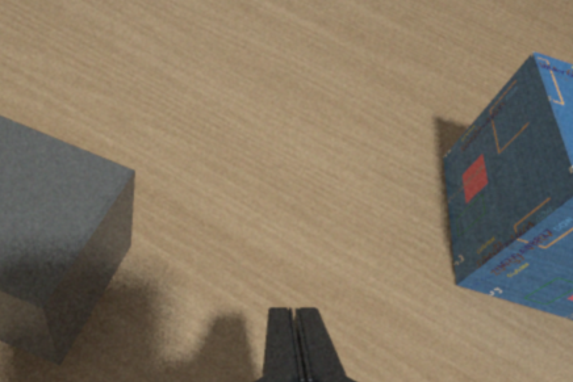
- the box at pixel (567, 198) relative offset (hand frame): Right by 10.0 centimetres, up by 2.7 centimetres and forward by 5.4 centimetres
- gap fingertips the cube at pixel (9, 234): 8.2 centimetres
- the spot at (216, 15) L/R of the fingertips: Left
